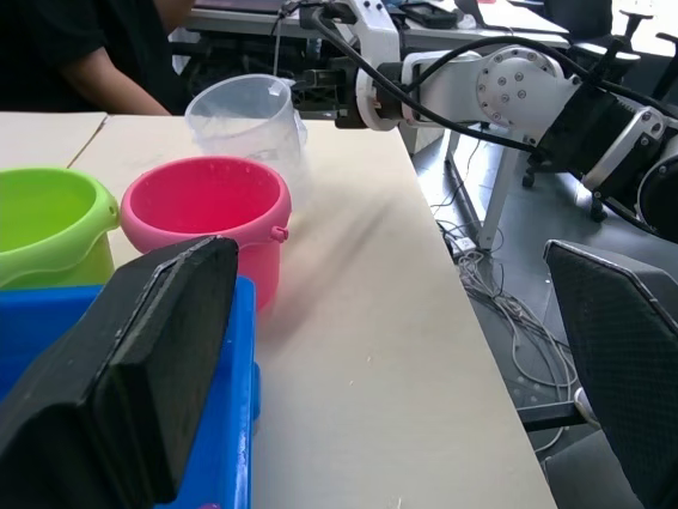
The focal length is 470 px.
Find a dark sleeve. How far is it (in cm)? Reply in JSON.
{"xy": [75, 36], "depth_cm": 81.9}
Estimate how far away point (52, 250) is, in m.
0.274
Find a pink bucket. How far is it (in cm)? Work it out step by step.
Position in the image: (234, 198)
Endpoints: (139, 178), (279, 245)
Size in the image = sqrt((279 - 139)**2 + (245 - 178)**2) = 155 px
Actual size ~ 11.2 cm
Distance = focal length * actual size / size in the image = 470 * 11.2 / 155 = 34.0 cm
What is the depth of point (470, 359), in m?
0.344
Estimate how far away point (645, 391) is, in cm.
6.6
